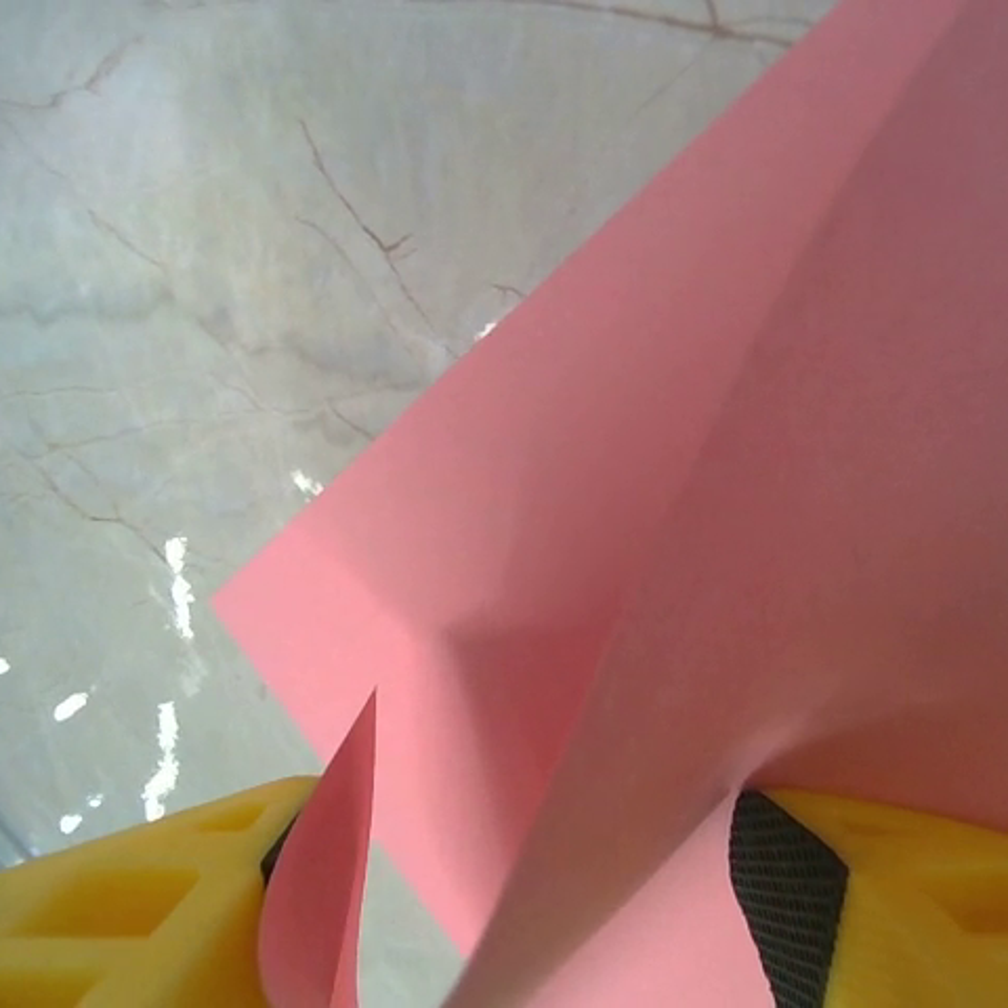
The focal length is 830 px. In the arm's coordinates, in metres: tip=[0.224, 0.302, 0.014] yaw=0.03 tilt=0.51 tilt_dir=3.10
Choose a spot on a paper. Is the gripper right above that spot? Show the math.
Paper: pixel (316, 887)
Going straight down, the gripper lands at: (592, 767)
Gap right in the image ≈ -0.015 m
Gap up in the image ≈ 0.002 m
Image right, in the arm's axes = (cos(yaw), sin(yaw)) = (cos(0.03), sin(0.03)) = (1.000, 0.030)
Image up, in the arm's axes = (-sin(yaw), cos(yaw)) = (-0.030, 1.000)
Move = gap right * image right + gap up * image up = -0.015 * (1.000, 0.030) + 0.002 * (-0.030, 1.000) = (-0.015, 0.002) m
Target = tip + move = (0.224, 0.302) + (-0.015, 0.002) = (0.209, 0.304) m
Distance to move = sqrt((-0.015)^2 + 0.002^2) = 0.015 m
Lined up (within 0.02 m)? 0.015 < 0.02, so yes
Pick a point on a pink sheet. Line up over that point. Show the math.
Pink sheet: pixel (826, 488)
Going straight down, the gripper lands at: (592, 767)
Gap right in the image ≈ 0.023 m
Gap up in the image ≈ 0.042 m
Image right, in the arm's axes = (cos(yaw), sin(yaw)) = (cos(0.03), sin(0.03)) = (1.000, 0.030)
Image up, in the arm's axes = (-sin(yaw), cos(yaw)) = (-0.030, 1.000)
Move = gap right * image right + gap up * image up = 0.023 * (1.000, 0.030) + 0.042 * (-0.030, 1.000) = (0.022, 0.043) m
Target = tip + move = (0.224, 0.302) + (0.022, 0.043) = (0.246, 0.345) m
Distance to move = sqrt(0.022^2 + 0.043^2) = 0.048 m
Lined up to begin with (within 0.02 m)? 0.048 >= 0.02, so no
